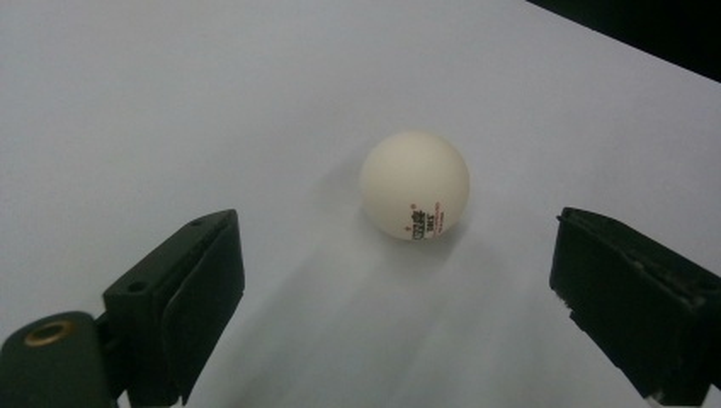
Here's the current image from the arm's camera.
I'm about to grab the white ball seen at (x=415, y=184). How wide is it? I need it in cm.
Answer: About 3.8 centimeters.
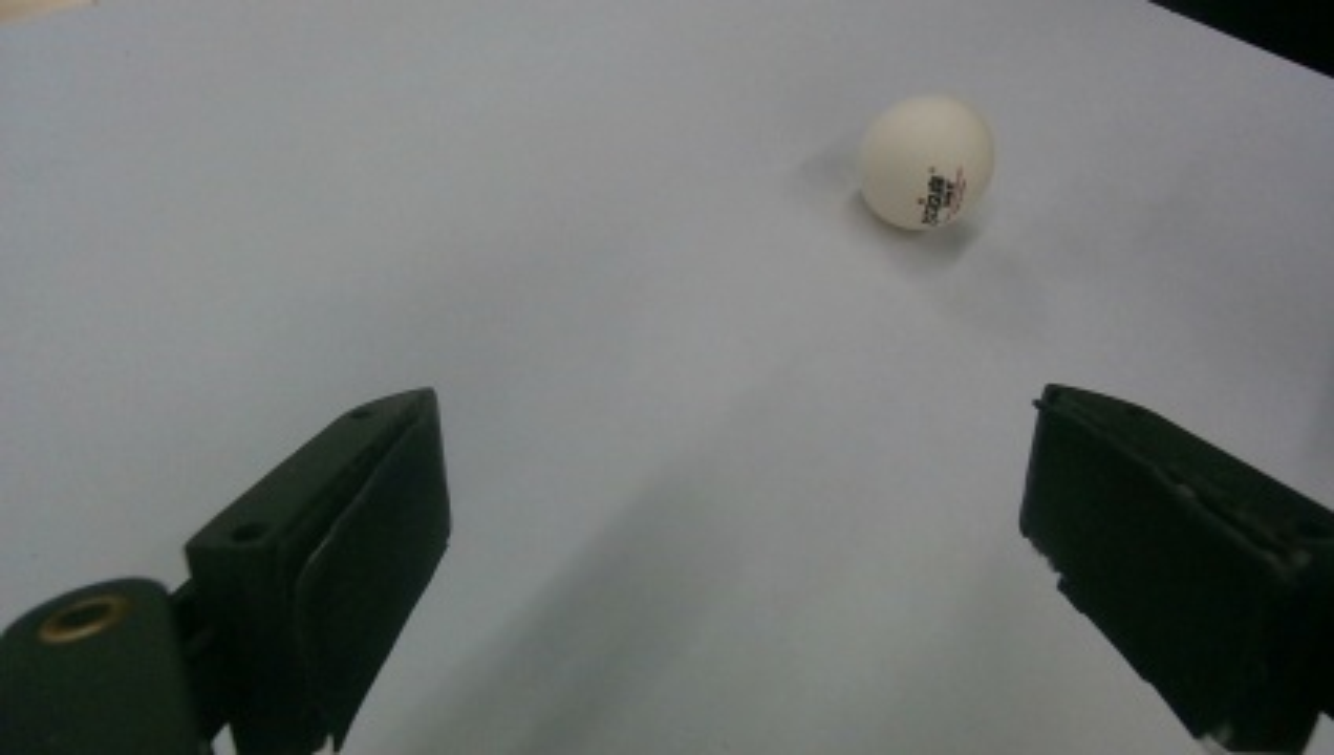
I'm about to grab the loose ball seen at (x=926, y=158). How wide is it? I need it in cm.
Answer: About 3.8 centimeters.
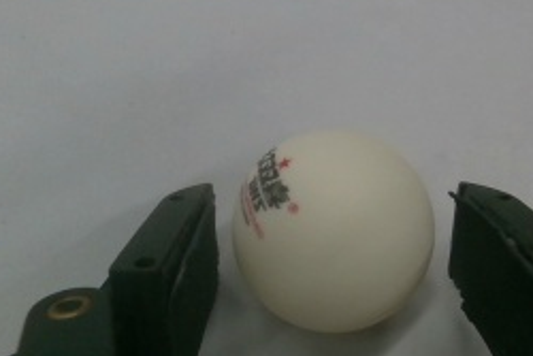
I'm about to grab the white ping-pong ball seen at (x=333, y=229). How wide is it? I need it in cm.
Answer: About 3.7 centimeters.
